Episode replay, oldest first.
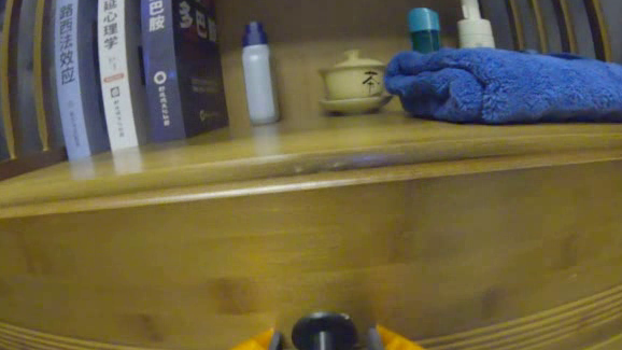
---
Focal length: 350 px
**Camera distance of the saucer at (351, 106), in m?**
0.370

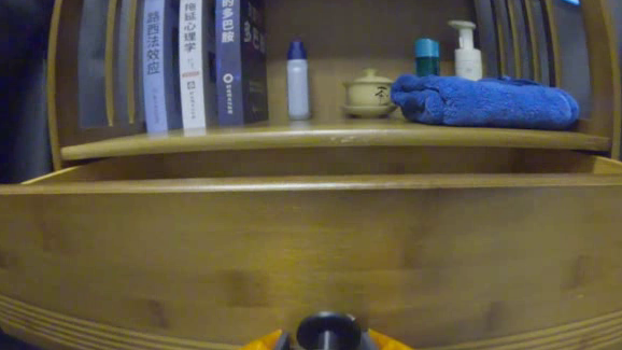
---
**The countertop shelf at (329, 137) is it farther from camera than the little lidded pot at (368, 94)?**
nope

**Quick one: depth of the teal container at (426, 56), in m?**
0.485

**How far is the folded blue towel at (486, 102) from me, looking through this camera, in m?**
0.288

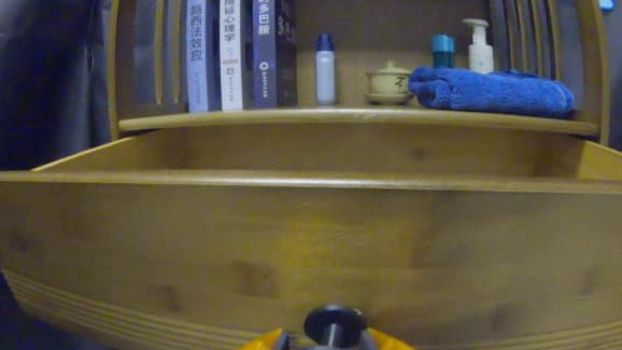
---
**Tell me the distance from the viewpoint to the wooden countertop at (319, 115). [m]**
0.334

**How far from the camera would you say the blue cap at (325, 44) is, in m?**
0.568

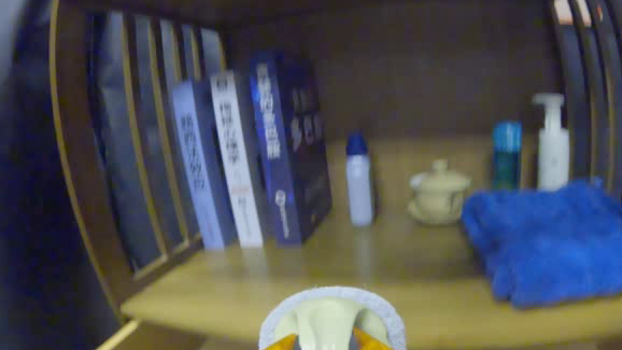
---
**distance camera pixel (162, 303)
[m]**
0.307

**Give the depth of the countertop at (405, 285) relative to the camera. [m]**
0.290

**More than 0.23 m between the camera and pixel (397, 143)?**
yep

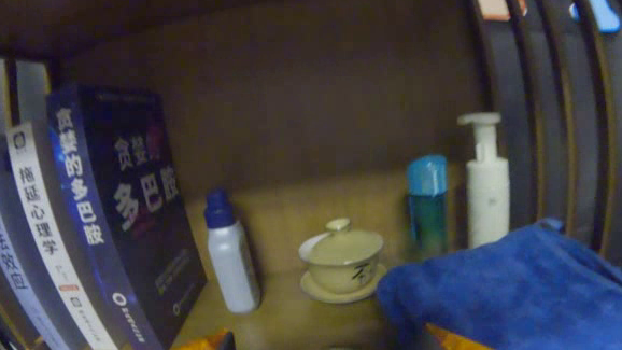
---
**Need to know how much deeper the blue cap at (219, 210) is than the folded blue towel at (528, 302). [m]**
0.139

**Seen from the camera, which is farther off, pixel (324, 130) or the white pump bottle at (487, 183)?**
pixel (324, 130)

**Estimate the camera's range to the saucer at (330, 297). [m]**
0.313

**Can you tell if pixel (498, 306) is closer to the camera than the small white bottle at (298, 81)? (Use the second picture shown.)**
yep

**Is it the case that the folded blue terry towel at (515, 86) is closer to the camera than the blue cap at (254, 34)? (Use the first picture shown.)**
yep

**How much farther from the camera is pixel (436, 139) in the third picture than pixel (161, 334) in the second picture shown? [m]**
0.227

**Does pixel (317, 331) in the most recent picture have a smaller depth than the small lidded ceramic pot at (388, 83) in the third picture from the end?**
yep

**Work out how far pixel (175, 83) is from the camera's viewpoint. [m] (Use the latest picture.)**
0.377

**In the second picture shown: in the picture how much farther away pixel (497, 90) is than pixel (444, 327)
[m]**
0.157

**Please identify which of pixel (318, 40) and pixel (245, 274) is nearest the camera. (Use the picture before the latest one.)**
pixel (245, 274)

